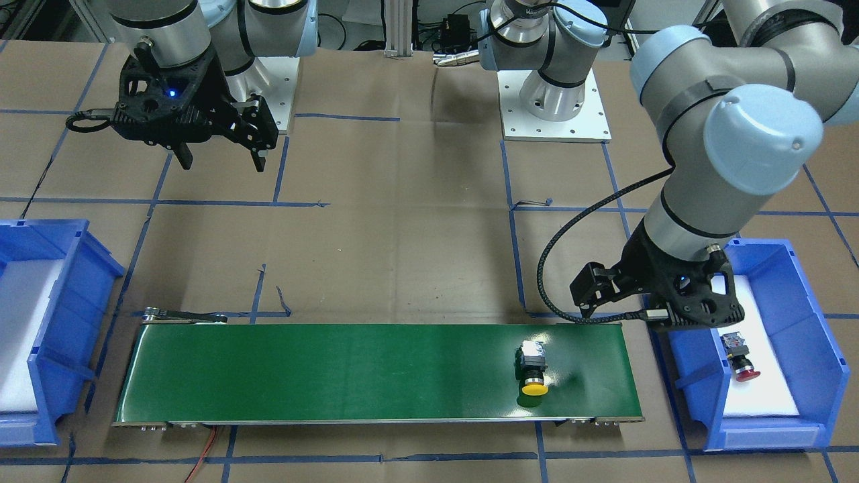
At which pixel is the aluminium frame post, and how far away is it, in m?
(398, 13), 1.087 m
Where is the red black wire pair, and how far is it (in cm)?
(215, 431), 73.5 cm
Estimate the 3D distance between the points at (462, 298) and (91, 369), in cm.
63.5
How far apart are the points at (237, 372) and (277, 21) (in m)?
0.650
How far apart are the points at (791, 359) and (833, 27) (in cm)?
58.6
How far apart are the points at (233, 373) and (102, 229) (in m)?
0.450
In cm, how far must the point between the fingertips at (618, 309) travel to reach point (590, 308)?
6.1
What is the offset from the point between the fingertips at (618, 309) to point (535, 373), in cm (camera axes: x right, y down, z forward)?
-8.0, 11.6, 11.8
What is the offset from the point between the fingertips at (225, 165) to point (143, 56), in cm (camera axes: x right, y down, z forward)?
0.1, -7.0, -17.3
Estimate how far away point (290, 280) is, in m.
0.879
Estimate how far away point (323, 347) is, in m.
0.747
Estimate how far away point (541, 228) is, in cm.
96.0
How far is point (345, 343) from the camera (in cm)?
75.3
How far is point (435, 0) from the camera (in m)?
2.402
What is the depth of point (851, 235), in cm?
99.5
